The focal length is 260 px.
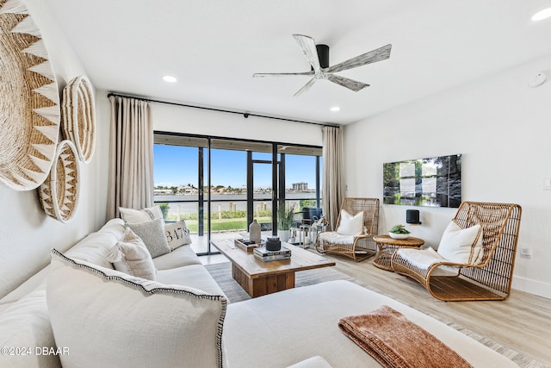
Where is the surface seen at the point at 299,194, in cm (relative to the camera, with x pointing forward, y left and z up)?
(540, -50, -22)

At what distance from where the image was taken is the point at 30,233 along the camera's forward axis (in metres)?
1.42

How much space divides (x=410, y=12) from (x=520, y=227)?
2.68 meters

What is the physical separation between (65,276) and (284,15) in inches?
84.5

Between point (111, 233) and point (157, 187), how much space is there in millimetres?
2030

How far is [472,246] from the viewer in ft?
9.21

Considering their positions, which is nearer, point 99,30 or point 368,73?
point 99,30

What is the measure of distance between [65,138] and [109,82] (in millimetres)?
1885

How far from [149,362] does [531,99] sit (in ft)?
13.4

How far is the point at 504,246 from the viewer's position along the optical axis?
2818 mm

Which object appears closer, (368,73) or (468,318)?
(468,318)

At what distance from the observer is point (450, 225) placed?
3.18m

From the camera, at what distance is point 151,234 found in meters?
2.68

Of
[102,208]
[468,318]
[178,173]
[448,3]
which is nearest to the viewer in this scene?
[448,3]

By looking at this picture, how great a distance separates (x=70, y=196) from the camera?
1.91 metres

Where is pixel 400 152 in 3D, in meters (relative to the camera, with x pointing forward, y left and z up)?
(4.35, -2.13, 0.54)

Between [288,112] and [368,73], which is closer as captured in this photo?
[368,73]

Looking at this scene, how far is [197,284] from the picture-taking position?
1.87m

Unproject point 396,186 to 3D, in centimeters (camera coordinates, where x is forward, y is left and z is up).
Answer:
(435, -206, -4)

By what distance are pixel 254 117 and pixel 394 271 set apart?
3.38 m

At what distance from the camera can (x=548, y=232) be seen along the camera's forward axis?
8.83 ft

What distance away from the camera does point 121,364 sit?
1.85ft

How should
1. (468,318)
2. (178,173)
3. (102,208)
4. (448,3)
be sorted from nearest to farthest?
(448,3) < (468,318) < (102,208) < (178,173)
